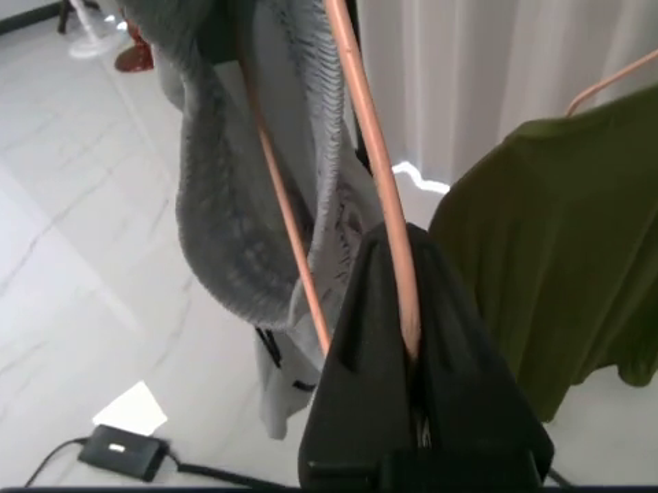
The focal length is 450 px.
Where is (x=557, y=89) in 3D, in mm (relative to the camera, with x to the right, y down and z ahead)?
(575, -396, 1075)

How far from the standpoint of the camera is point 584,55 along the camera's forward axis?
97.5 centimetres

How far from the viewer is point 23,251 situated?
5.980ft

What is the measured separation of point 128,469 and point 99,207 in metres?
1.201

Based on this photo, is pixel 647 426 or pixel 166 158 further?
pixel 166 158

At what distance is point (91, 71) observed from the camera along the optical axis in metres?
2.923

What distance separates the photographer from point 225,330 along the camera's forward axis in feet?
4.709

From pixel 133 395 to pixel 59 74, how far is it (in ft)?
8.338

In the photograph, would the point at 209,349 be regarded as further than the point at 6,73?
No

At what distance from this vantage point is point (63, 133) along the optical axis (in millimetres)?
2424

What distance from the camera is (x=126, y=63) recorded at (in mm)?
2881

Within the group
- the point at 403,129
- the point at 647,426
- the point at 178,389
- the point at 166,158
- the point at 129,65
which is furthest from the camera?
the point at 129,65

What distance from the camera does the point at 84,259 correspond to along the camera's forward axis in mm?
1750

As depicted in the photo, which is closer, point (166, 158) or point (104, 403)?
point (104, 403)

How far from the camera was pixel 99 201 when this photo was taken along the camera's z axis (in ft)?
6.511

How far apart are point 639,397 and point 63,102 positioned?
10.163 ft

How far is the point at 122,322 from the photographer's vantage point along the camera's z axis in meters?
1.516

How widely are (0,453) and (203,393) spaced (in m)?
0.561

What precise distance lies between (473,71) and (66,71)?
281.9 centimetres

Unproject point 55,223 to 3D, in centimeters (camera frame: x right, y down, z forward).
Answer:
(-114.2, -9.5, 191.6)

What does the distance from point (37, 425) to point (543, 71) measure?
1.684m

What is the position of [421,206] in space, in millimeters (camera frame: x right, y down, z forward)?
(348, -152, 1653)

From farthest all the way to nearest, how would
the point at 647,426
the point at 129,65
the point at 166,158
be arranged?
the point at 129,65, the point at 166,158, the point at 647,426
